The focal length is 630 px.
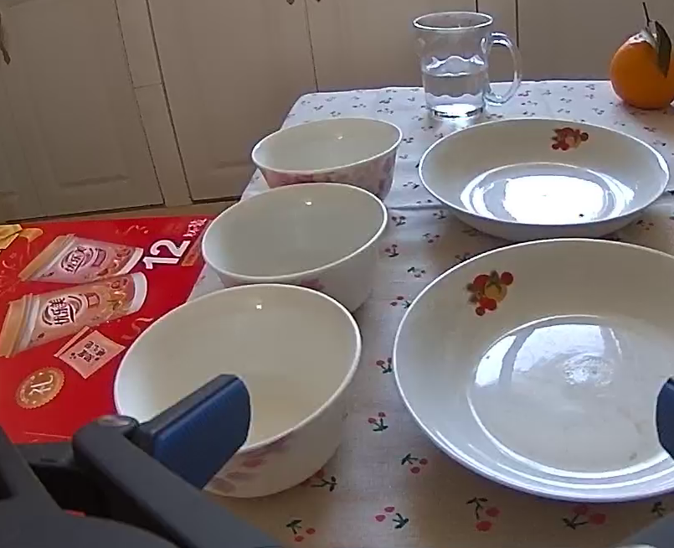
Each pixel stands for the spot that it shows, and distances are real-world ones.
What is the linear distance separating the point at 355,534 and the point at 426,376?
8.3 cm

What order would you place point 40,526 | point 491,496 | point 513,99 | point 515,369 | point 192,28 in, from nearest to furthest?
point 40,526, point 491,496, point 515,369, point 513,99, point 192,28

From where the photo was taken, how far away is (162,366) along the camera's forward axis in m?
0.29

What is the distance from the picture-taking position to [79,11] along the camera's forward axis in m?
1.33

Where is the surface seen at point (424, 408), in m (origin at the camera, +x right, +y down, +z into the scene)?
(0.037, 0.058, 0.264)

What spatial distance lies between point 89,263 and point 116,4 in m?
1.04

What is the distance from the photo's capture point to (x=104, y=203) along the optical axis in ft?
5.33

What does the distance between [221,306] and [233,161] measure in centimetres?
125.3

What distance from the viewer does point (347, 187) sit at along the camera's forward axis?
15.43 inches

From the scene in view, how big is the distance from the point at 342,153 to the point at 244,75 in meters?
0.99

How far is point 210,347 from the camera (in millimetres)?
304

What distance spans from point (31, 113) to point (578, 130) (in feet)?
4.84

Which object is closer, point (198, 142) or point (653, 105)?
point (653, 105)

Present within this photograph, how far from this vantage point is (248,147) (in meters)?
1.49

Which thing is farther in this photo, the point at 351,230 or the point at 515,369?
the point at 351,230

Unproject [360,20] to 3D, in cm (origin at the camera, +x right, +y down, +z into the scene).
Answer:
(3.7, -54.7, 128.1)

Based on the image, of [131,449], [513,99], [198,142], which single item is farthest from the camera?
[198,142]

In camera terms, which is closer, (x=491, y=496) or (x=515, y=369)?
(x=491, y=496)

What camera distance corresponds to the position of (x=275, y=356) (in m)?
0.31

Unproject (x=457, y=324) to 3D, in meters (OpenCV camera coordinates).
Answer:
(0.062, 0.027, 0.322)

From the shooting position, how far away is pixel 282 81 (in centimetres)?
138.1

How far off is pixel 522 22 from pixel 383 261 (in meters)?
1.04

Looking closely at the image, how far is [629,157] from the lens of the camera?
44.1 cm
